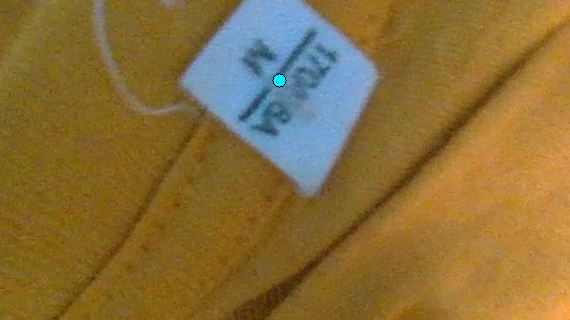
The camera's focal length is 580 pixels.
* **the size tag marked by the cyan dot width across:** 0.02 meters.
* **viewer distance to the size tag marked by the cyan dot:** 0.07 meters.
